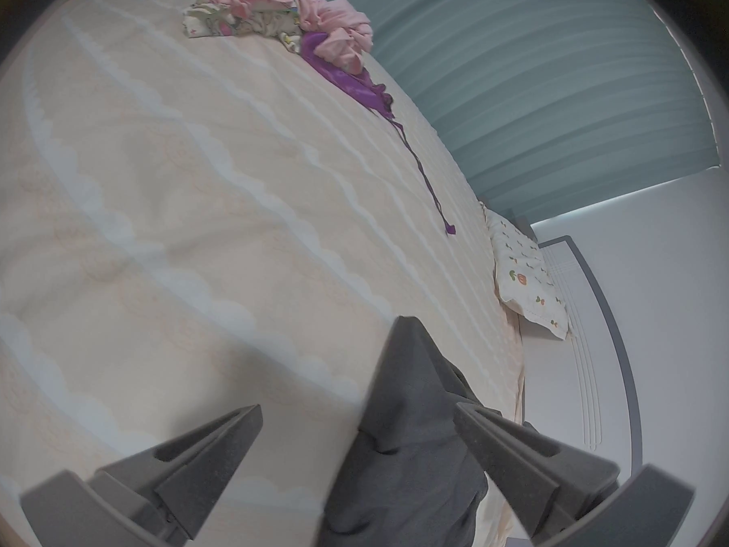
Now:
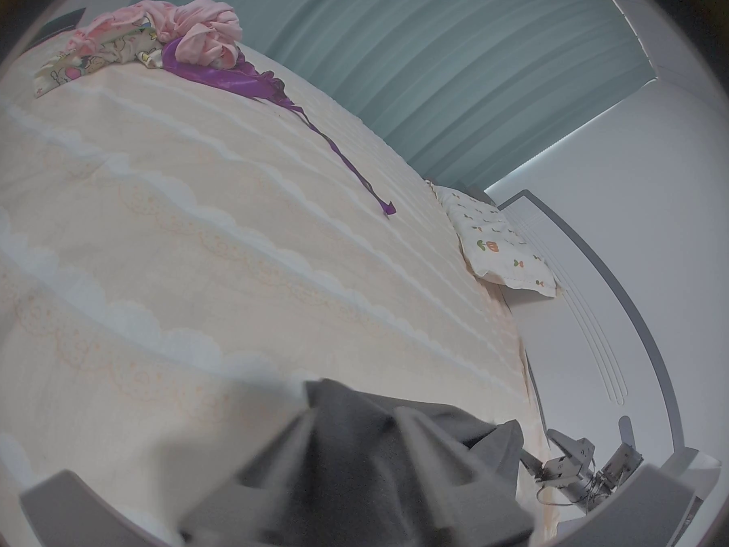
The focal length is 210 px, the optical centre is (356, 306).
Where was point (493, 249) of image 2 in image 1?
[522, 281]
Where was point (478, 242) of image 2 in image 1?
[510, 271]
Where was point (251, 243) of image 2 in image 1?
[383, 238]
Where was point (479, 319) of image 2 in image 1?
[492, 334]
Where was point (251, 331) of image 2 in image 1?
[383, 287]
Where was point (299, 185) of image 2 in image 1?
[402, 201]
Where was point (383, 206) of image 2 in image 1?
[446, 226]
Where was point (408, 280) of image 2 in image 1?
[452, 286]
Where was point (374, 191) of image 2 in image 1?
[442, 211]
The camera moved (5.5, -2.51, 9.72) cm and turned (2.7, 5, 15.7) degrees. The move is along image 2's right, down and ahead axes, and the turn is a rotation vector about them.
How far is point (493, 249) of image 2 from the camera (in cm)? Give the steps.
Match in image 1: (522, 281)
Lens distortion: too large to triangulate
Depth ≈ 59.2 cm
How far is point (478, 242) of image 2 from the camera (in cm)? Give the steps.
Match in image 1: (510, 271)
Lens distortion: too large to triangulate
Depth ≈ 60.7 cm
